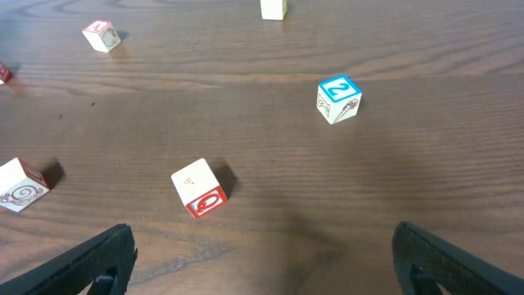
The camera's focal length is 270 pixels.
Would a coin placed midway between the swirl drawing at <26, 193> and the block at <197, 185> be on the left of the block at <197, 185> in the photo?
Yes
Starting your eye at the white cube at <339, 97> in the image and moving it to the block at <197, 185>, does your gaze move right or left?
Left
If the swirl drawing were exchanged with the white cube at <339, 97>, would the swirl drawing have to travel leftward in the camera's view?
No
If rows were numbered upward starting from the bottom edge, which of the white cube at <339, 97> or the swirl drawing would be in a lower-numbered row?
The swirl drawing
